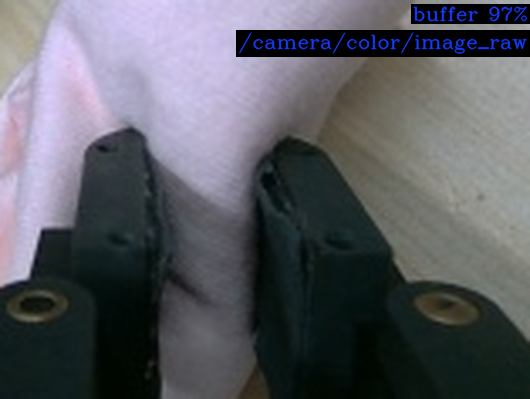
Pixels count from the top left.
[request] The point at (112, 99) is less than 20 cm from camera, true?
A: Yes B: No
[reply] A
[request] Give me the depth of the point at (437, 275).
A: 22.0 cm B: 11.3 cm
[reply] B
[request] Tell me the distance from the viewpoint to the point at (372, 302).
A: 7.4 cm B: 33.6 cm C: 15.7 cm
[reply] A
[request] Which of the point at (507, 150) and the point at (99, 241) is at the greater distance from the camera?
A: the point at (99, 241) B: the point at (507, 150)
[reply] B
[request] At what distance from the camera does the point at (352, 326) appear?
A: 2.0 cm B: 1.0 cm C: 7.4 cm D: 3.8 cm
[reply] C
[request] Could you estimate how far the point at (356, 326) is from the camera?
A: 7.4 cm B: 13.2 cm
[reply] A
